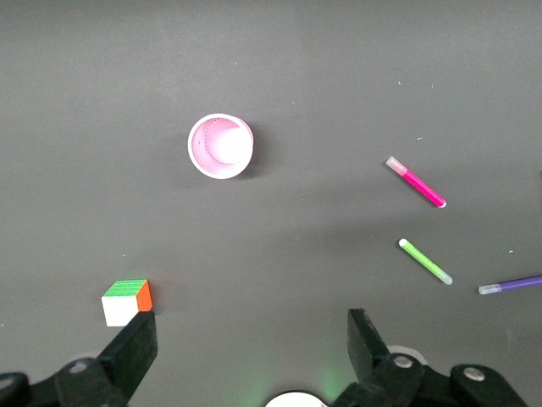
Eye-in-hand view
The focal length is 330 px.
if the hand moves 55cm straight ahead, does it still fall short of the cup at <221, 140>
No
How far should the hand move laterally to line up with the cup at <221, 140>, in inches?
Left: 3.0in
